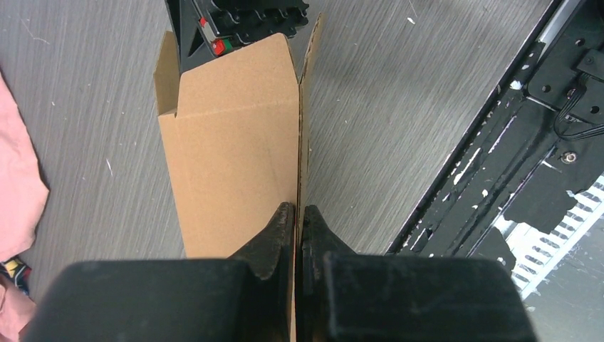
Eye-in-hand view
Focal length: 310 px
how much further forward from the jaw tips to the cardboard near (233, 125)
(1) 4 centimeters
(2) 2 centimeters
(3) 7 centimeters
1
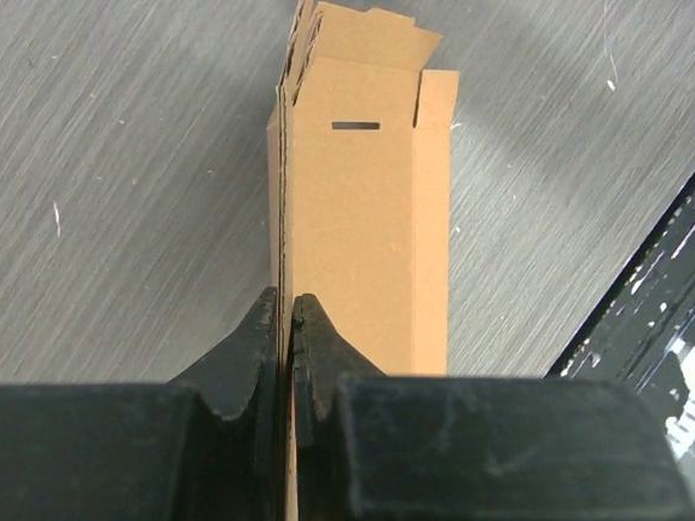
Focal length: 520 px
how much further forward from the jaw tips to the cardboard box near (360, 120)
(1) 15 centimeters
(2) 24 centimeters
1
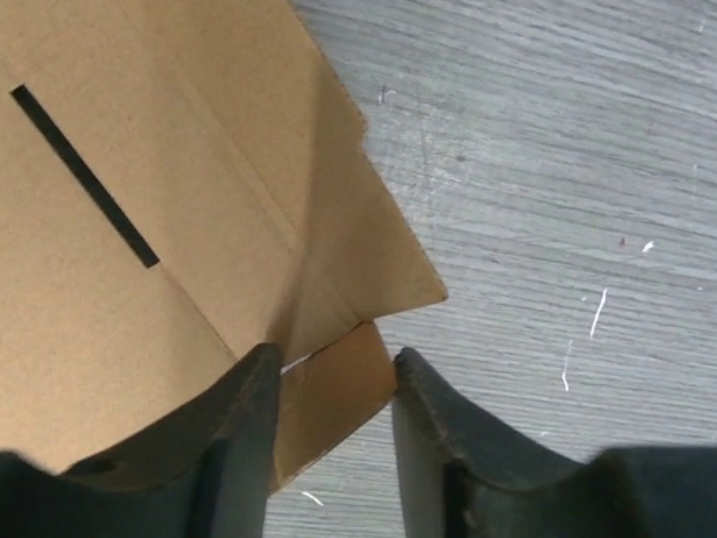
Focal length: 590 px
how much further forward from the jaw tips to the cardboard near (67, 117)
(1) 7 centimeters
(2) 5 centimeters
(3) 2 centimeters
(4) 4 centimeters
4
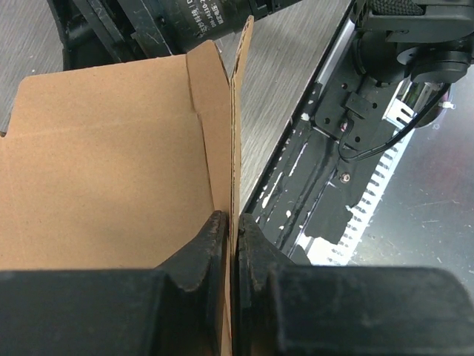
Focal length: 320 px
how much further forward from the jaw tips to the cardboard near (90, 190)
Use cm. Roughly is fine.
2 centimeters
